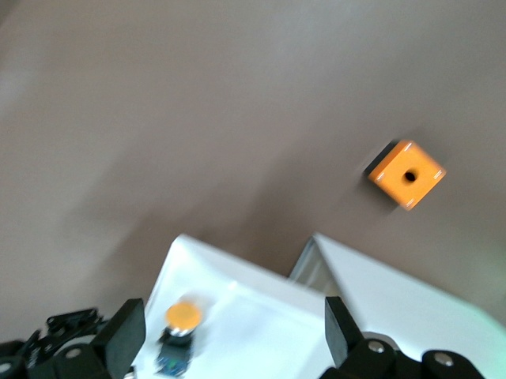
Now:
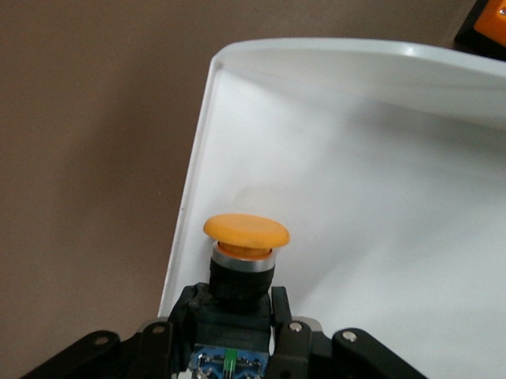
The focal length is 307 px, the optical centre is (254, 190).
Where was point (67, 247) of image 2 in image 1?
[82, 250]
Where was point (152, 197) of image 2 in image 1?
[143, 231]
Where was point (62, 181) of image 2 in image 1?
[84, 208]
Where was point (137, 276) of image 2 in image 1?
[126, 277]
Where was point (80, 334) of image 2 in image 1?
[82, 304]
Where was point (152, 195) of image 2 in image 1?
[143, 229]
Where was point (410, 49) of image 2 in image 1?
[235, 283]
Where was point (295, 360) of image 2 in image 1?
on the gripper
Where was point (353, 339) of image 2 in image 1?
on the gripper
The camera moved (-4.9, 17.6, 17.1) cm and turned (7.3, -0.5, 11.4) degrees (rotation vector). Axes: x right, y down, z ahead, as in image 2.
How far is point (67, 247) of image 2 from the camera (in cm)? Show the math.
Same point in image 1: (82, 250)
Lens distortion: small
Corrected for the turn = (82, 250) rotated by (-7.3, 0.5, -11.4) degrees = (98, 326)
Disparity in y = 326 - 247 = 79 px
Pixels from centre = 326 - 190 = 136 px
Depth = (focal length * move down - pixels from centre * move ahead) / disparity = (307 * 17.6 - 136 * 17.1) / 79 = (5403.2 - 2325.6) / 79 = 3077.6 / 79 = 39.0 cm
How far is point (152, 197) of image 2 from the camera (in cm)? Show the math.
Same point in image 1: (143, 231)
Lens distortion: small
Corrected for the turn = (143, 231) rotated by (-7.3, 0.5, -11.4) degrees = (157, 293)
Disparity in y = 293 - 197 = 96 px
Pixels from centre = 293 - 190 = 103 px
Depth = (focal length * move down - pixels from centre * move ahead) / disparity = (307 * 17.6 - 103 * 17.1) / 96 = (5403.2 - 1761.3) / 96 = 3641.9 / 96 = 37.9 cm
